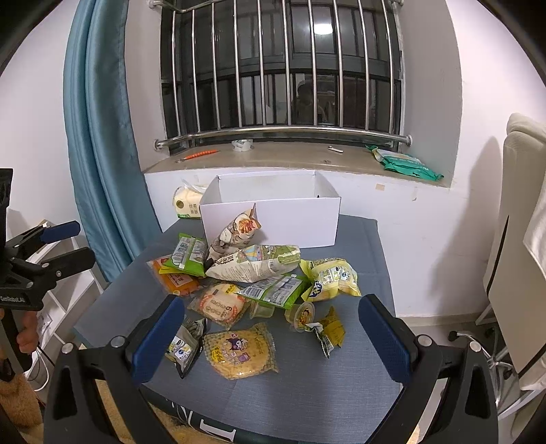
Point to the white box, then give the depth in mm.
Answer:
[273, 219], 430 mm

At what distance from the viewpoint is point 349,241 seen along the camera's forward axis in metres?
0.484

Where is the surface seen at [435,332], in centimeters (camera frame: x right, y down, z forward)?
(90.9, 52.4, 78.8)

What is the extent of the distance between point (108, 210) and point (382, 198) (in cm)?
100.5

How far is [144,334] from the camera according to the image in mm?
66

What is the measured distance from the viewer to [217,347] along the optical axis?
0.256m

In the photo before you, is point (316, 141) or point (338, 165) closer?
point (338, 165)

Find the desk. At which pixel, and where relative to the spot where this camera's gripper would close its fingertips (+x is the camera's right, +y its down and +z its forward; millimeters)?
[341, 383], offset (95, 158, 88)

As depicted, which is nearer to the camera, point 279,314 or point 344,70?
point 279,314

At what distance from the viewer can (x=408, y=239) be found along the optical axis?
64.2cm

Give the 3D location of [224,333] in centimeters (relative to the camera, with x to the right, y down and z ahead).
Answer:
(-6.6, 14.3, 28.0)

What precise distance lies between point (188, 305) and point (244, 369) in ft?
0.528

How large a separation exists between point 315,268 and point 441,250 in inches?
26.40

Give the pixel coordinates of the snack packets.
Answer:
(253, 283)

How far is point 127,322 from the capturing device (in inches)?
11.65

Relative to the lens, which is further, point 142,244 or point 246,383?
point 142,244

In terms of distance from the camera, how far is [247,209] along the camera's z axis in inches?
16.31

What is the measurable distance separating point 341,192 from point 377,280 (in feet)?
1.084

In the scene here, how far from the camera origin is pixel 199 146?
1185 millimetres

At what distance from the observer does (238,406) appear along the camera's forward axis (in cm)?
19.8
